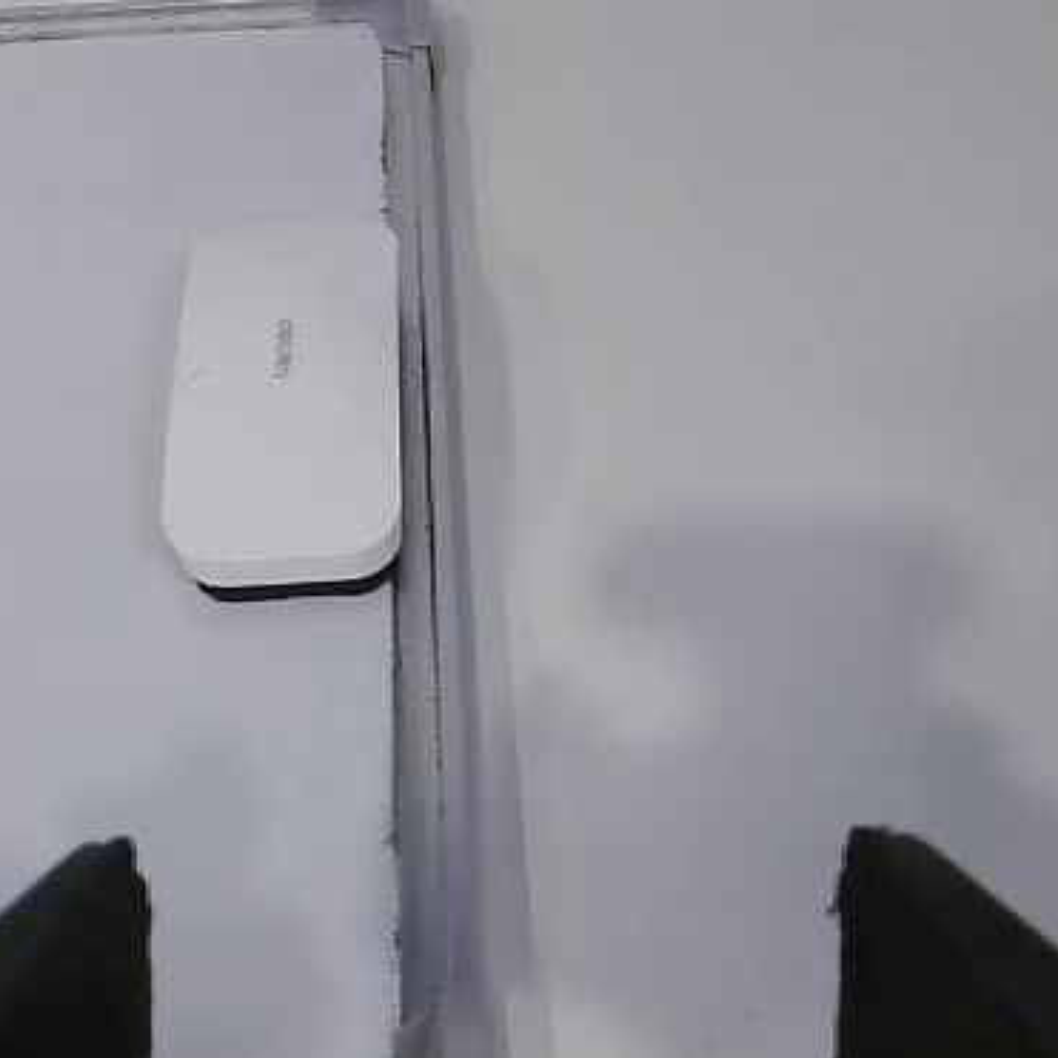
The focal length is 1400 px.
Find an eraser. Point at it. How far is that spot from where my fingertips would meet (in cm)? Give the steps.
Where the fingertips would meet: at (486, 926), depth ≈ 12.1 cm
Eraser: at (286, 409), depth ≈ 37.7 cm
Ahead = object depth − fingertip depth = 37.7 − 12.1 = 25.6 cm
Right of the fingertips ≈ -5.6 cm
Down from the fingertips ≈ -8.6 cm
Straight-line distance = √(ahead² + right² + down²) = √(25.6² + (-5.6)² + (-8.6)²) = 27.6 cm
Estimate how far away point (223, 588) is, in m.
0.37
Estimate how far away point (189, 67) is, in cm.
52.0
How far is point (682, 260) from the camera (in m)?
0.45
